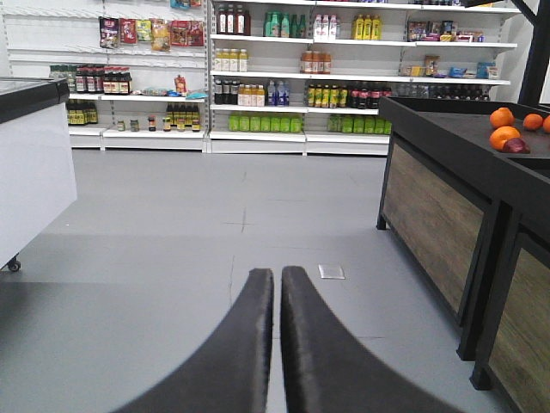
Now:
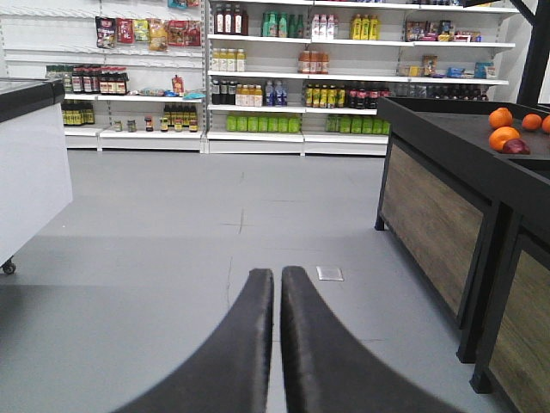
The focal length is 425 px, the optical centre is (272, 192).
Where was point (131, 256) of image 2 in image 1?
[134, 255]
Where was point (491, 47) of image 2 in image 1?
[494, 47]
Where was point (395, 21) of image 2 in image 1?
[397, 21]
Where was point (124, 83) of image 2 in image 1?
[127, 82]
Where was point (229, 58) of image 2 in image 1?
[231, 58]
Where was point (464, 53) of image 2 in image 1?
[466, 53]
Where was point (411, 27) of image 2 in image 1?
[413, 27]
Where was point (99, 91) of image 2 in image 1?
[102, 91]
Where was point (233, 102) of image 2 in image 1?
[235, 102]
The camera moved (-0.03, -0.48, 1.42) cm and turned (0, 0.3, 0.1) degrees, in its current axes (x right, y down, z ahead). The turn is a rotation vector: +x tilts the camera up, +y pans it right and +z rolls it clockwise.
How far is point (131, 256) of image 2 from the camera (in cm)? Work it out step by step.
In image 1: (134, 255)
Lens distortion: small
Corrected for the turn = (134, 255) rotated by (0, -0.3, -0.1) degrees = (132, 255)
Disparity in x = 132 - 131 = 1 px, too small to triangulate
Depth by eye ≈ 208.0 cm
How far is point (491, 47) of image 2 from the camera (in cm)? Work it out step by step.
In image 1: (494, 47)
Lens distortion: small
Corrected for the turn = (494, 47) rotated by (0, -0.3, -0.1) degrees = (491, 47)
Disparity in x = 491 - 491 = 0 px, too small to triangulate
Depth by eye ≈ 389.8 cm
